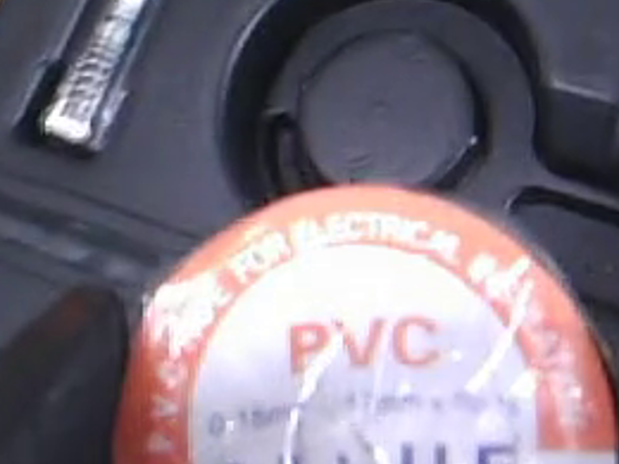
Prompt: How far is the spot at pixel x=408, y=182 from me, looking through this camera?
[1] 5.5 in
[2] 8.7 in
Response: [2] 8.7 in

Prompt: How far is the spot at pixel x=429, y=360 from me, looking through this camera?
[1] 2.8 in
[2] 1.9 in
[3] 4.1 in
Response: [3] 4.1 in

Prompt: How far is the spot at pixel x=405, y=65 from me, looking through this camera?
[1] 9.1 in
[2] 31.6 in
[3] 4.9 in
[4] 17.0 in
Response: [1] 9.1 in

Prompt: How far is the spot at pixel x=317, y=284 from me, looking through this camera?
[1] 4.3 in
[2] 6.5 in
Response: [1] 4.3 in

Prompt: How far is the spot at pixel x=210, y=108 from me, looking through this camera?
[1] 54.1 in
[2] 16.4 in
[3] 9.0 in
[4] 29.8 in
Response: [3] 9.0 in

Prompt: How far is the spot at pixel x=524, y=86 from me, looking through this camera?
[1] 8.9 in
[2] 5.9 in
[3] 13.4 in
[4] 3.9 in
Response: [1] 8.9 in

